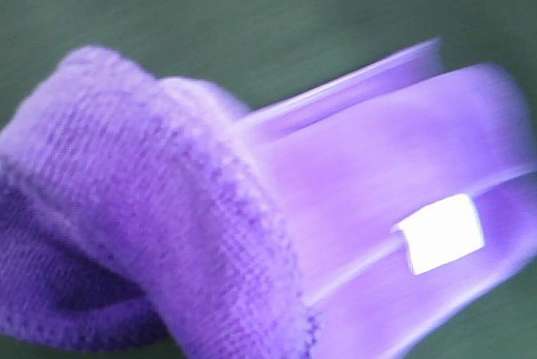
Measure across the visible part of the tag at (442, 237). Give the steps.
True span ≈ 3.1 cm
Opposite edges: (429, 204), (452, 261)
Span in the image = √((452 − 429)² + (261 − 204)²) = 61 px
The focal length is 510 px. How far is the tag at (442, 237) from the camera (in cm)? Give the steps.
Distance from the camera = focal length × true span ÷ span in the image = 510 × 3.1 ÷ 61 = 25.9 cm
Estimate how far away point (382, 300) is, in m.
0.24
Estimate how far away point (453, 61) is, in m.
0.31
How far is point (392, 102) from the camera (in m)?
0.28
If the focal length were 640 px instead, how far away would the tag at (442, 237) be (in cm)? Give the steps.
Distance from the camera = focal length × true span ÷ span in the image = 640 × 3.1 ÷ 61 = 32.5 cm
